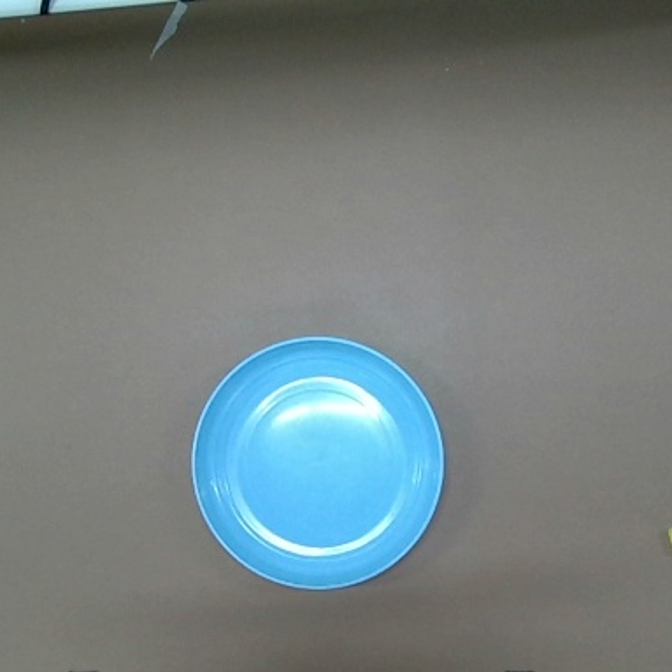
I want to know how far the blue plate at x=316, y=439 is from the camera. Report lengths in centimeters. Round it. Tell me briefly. In this image, the depth of the blue plate at x=316, y=439 is roughly 55 cm.
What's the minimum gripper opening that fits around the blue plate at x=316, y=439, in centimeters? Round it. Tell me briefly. Width-wise, the blue plate at x=316, y=439 comes in at 20 cm.
